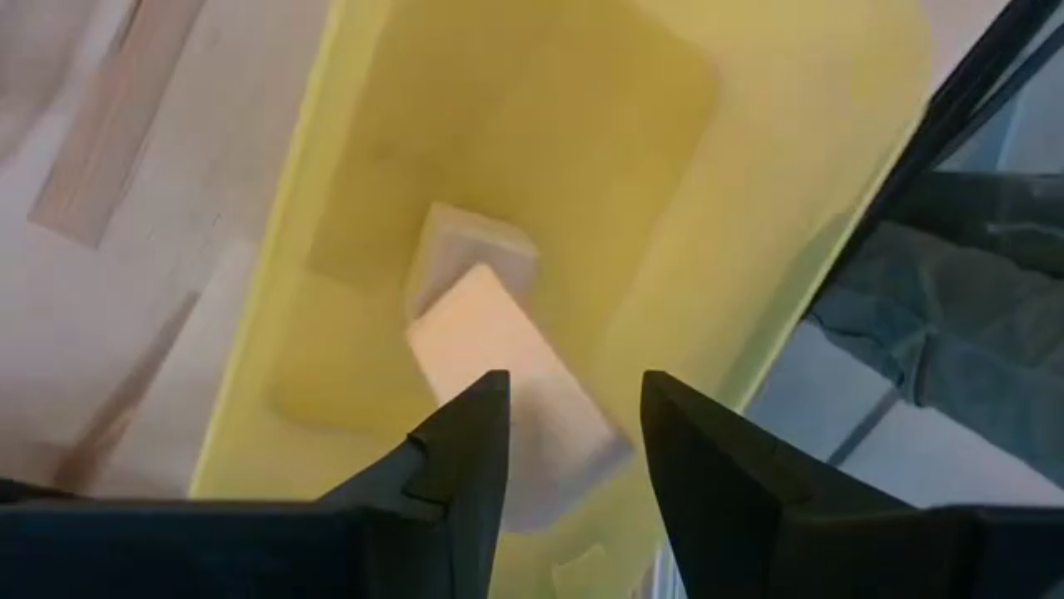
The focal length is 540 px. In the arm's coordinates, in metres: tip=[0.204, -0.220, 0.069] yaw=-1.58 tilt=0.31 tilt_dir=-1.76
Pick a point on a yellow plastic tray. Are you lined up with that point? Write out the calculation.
Yellow plastic tray: at (677, 132)
Where the gripper would land: (490, 266)
Gap right in the image ≈ 0.067 m
Gap up in the image ≈ 0.043 m
Image right, in the arm's axes = (cos(yaw), sin(yaw)) = (cos(-1.58), sin(-1.58)) = (-0.009, -1.000)
Image up, in the arm's axes = (-sin(yaw), cos(yaw)) = (1.000, -0.009)
Move = gap right * image right + gap up * image up = 0.067 * (-0.009, -1.000) + 0.043 * (1.000, -0.009) = (0.042, -0.067) m
Goal = tip + move = (0.204, -0.220) + (0.042, -0.067) = (0.246, -0.287) m
Distance to move = sqrt(0.042^2 + (-0.067)^2) = 0.079 m
Lined up (within 0.02 m)? 0.079 >= 0.02, so no
